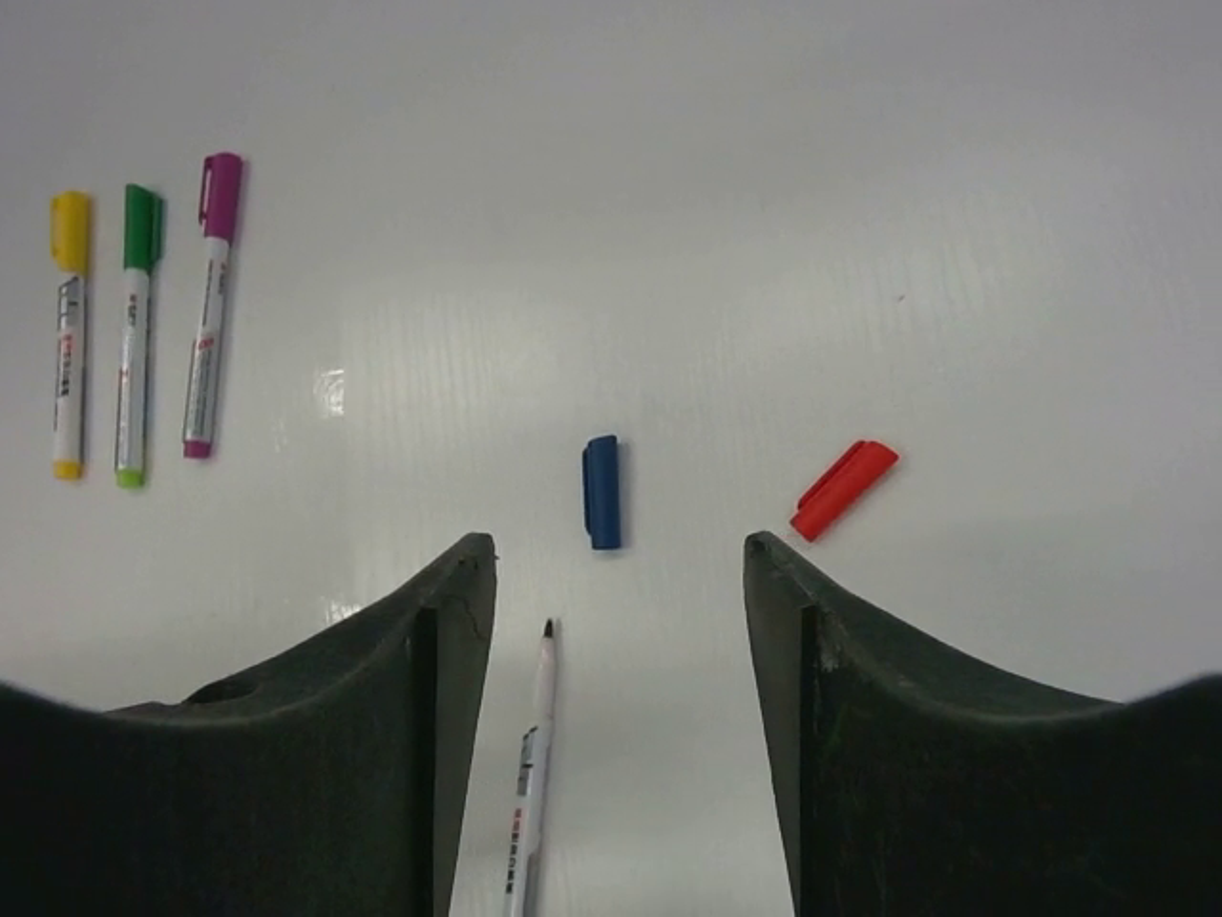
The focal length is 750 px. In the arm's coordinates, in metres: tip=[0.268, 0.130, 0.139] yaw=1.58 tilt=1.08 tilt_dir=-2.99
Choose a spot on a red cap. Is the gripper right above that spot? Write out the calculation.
Red cap: at (867, 459)
Spot straight below the gripper: (713, 567)
Offset right in the image ≈ 0.054 m
Offset up in the image ≈ 0.035 m
Image right, in the arm's axes = (cos(yaw), sin(yaw)) = (cos(1.58), sin(1.58)) = (-0.009, 1.000)
Image up, in the arm's axes = (-sin(yaw), cos(yaw)) = (-1.000, -0.009)
Move = offset right * image right + offset up * image up = 0.054 * (-0.009, 1.000) + 0.035 * (-1.000, -0.009) = (-0.035, 0.054) m
New position = tip + move = (0.268, 0.130) + (-0.035, 0.054) = (0.233, 0.184) m
Distance to move = sqrt((-0.035)^2 + 0.054^2) = 0.064 m
Lined up (within 0.02 m)? 0.064 >= 0.02, so no
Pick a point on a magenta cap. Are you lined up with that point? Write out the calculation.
Magenta cap: at (222, 167)
Spot straight below the gripper: (713, 567)
Offset right in the image ≈ -0.216 m
Offset up in the image ≈ 0.183 m
Image right, in the arm's axes = (cos(yaw), sin(yaw)) = (cos(1.58), sin(1.58)) = (-0.009, 1.000)
Image up, in the arm's axes = (-sin(yaw), cos(yaw)) = (-1.000, -0.009)
Move = offset right * image right + offset up * image up = -0.216 * (-0.009, 1.000) + 0.183 * (-1.000, -0.009) = (-0.181, -0.218) m
New position = tip + move = (0.268, 0.130) + (-0.181, -0.218) = (0.087, -0.088) m
Distance to move = sqrt((-0.181)^2 + (-0.218)^2) = 0.283 m
Lined up (within 0.02 m)? 0.283 >= 0.02, so no
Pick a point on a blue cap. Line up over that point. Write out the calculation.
Blue cap: at (600, 459)
Spot straight below the gripper: (713, 567)
Offset right in the image ≈ -0.039 m
Offset up in the image ≈ 0.039 m
Image right, in the arm's axes = (cos(yaw), sin(yaw)) = (cos(1.58), sin(1.58)) = (-0.009, 1.000)
Image up, in the arm's axes = (-sin(yaw), cos(yaw)) = (-1.000, -0.009)
Move = offset right * image right + offset up * image up = -0.039 * (-0.009, 1.000) + 0.039 * (-1.000, -0.009) = (-0.039, -0.039) m
New position = tip + move = (0.268, 0.130) + (-0.039, -0.039) = (0.229, 0.091) m
Distance to move = sqrt((-0.039)^2 + (-0.039)^2) = 0.055 m
Lined up before the move (within 0.02 m)? 0.055 >= 0.02, so no
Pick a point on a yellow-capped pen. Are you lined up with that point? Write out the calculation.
Yellow-capped pen: at (69, 209)
Spot straight below the gripper: (713, 567)
Offset right in the image ≈ -0.303 m
Offset up in the image ≈ 0.175 m
Image right, in the arm's axes = (cos(yaw), sin(yaw)) = (cos(1.58), sin(1.58)) = (-0.009, 1.000)
Image up, in the arm's axes = (-sin(yaw), cos(yaw)) = (-1.000, -0.009)
Move = offset right * image right + offset up * image up = -0.303 * (-0.009, 1.000) + 0.175 * (-1.000, -0.009) = (-0.172, -0.305) m
New position = tip + move = (0.268, 0.130) + (-0.172, -0.305) = (0.096, -0.175) m
Distance to move = sqrt((-0.172)^2 + (-0.305)^2) = 0.350 m
Lined up (within 0.02 m)? 0.350 >= 0.02, so no
